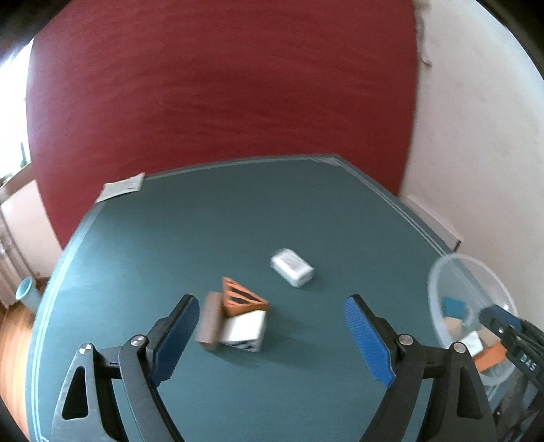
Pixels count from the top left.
From where the camera sits, does the teal-green table @ (211, 218) lie nearer than the white paper slip @ (120, 188)? Yes.
Point (281, 145) or point (276, 279), farther from camera? Point (281, 145).
In this image, which is closer: point (422, 180) or the dark red wall @ (217, 85)? The dark red wall @ (217, 85).
Distance between the dark red wall @ (217, 85) and point (360, 275) please Approx. 63.1 cm.
I need to know: is point (319, 407) over 6.7 cm from the camera? Yes.
